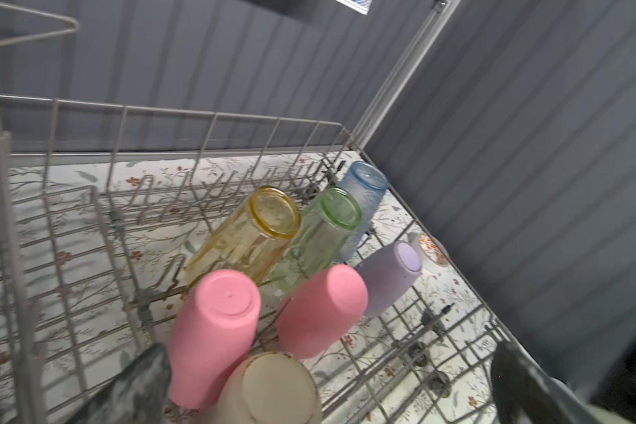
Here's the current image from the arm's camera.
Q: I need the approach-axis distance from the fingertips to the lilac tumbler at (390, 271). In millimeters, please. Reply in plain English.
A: For the fingertips to be even with the lilac tumbler at (390, 271), the arm must advance 293mm.
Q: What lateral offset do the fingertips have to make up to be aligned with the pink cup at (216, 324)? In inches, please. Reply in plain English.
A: The off-center distance of the pink cup at (216, 324) from the gripper centerline is 3.6in to the left.
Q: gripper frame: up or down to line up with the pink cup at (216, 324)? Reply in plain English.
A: For pointing at the pink cup at (216, 324), the required vertical shift in the end effector's frame is down.
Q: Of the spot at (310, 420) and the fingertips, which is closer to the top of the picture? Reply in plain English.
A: The fingertips are closer to the top edge than the spot at (310, 420).
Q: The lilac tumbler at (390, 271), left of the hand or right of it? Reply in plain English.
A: Relative to my fingers, the lilac tumbler at (390, 271) is on my right.
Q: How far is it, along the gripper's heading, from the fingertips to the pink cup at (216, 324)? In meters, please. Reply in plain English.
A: The fingertips would draw even with the pink cup at (216, 324) after a forward move of 0.131m.
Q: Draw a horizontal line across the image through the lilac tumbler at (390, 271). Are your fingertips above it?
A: No.
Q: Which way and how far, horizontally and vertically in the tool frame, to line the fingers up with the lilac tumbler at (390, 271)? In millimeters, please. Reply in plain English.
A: In the end effector's frame, pointing the fingers straight at the lilac tumbler at (390, 271) calls for a shift of 88mm to the right and 235mm down.
